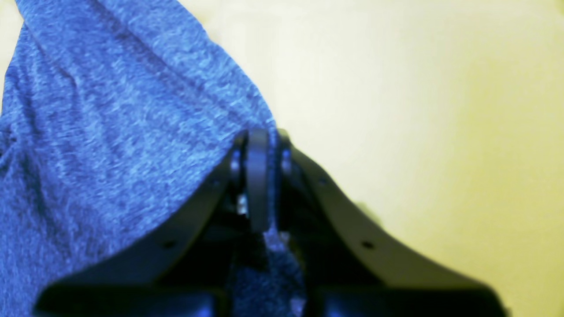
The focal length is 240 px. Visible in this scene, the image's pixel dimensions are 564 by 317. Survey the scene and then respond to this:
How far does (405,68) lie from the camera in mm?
123

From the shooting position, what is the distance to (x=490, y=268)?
11.5cm

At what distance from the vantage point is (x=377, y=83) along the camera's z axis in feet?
0.408

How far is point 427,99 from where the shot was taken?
0.396 feet

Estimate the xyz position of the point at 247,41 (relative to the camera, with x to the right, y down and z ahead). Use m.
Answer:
(-0.020, -0.067, 0.137)

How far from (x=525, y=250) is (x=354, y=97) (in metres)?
0.109

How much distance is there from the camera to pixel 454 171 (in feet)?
0.387

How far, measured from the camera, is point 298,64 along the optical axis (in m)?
0.132

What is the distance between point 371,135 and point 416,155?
0.024 meters

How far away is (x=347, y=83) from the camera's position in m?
0.127

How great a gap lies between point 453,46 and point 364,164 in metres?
0.074

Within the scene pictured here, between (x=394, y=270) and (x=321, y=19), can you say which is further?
(x=321, y=19)

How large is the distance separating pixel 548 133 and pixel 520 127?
13mm

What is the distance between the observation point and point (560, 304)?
10.9 centimetres

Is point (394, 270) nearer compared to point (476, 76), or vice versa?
point (394, 270)

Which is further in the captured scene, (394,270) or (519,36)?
(519,36)

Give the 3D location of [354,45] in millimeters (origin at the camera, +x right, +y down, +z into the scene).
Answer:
(37, -60, 127)

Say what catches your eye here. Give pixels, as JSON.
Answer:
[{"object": "fabric", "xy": [109, 132]}]
